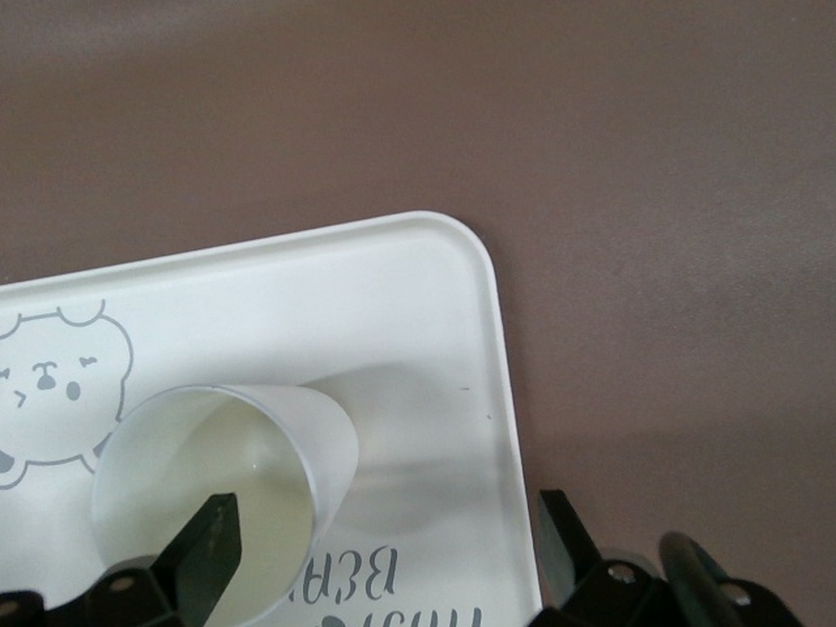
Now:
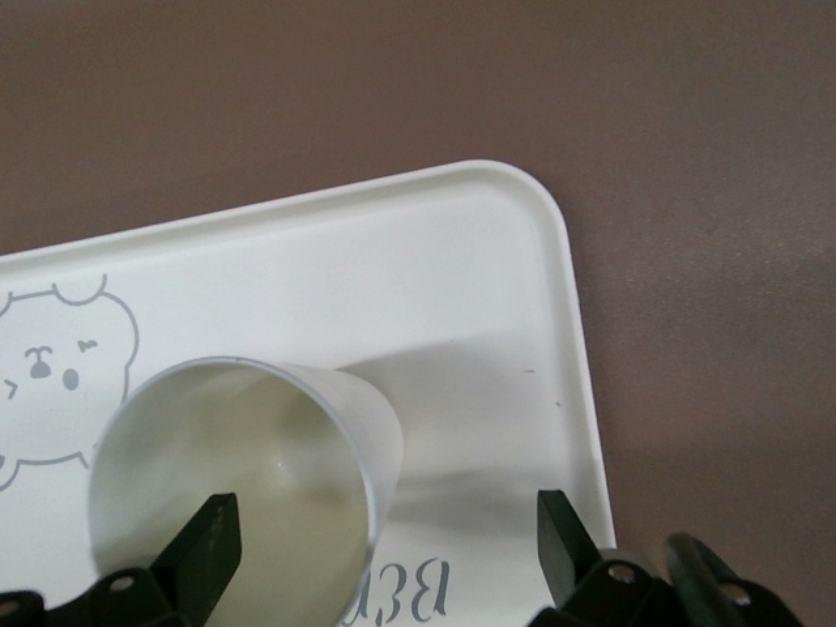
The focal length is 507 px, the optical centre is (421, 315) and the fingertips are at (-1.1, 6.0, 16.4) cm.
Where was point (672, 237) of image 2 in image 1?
[584, 276]
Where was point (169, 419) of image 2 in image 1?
[159, 430]
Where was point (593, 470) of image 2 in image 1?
[515, 472]
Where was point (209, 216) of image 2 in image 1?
[195, 253]
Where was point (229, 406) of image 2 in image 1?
[209, 418]
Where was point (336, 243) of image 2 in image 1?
[303, 278]
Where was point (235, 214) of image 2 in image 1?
[218, 252]
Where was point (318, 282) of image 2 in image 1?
[287, 310]
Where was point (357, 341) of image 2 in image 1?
[320, 360]
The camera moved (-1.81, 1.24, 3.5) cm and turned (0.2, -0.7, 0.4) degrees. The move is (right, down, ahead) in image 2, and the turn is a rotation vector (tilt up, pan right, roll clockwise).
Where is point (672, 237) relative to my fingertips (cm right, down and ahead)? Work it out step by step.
In image 1: (584, 276)
Lens distortion: small
With the camera's turn undone = (584, 276) rotated by (-0.2, 0.7, -0.4) degrees = (591, 276)
Parallax in x = 591 - 672 = -81 px
Pixels from centre = 591 - 421 = 170 px
Depth = (focal length * move right - pixels from centre * move ahead) / parallax = (507 * (-1.81) - 170 * 3.5) / (-81) = (-917.67 - 595) / (-81) = -1512.67 / (-81) = 18.7 cm
Right of the camera = (x - centre x) * depth / focal length = (672 - 421) * 18.7 / 507 = 9.3 cm
Down from the camera = (y - centre y) * depth / focal length = (237 - 315) * 18.7 / 507 = -2.9 cm
Offset = (right, down, depth) - fingertips = (9.3, -2.9, 18.7) - (-1.1, 6.0, 16.4) = (10.4, -8.9, 2.3) cm
Between the fingers? no
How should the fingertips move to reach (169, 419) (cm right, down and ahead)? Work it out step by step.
In image 1: (159, 430)
Lens distortion: small
With the camera's turn undone = (159, 430) rotated by (-0.2, 0.7, -0.4) degrees = (167, 433)
Parallax in y = 433 - 419 = 14 px
Pixels from centre = 433 - 315 = 118 px
Depth = (focal length * move down - pixels from centre * move ahead) / parallax = (507 * 1.24 - 118 * 3.5) / 14 = (628.68 - 413) / 14 = 215.68 / 14 = 15.4 cm
Right of the camera = (x - centre x) * depth / focal length = (169 - 421) * 15.4 / 507 = -7.7 cm
Down from the camera = (y - centre y) * depth / focal length = (419 - 315) * 15.4 / 507 = 3.2 cm
Offset = (right, down, depth) - fingertips = (-7.7, 3.2, 15.4) - (-1.1, 6.0, 16.4) = (-6.6, -2.8, -1.0) cm
Between the fingers? no
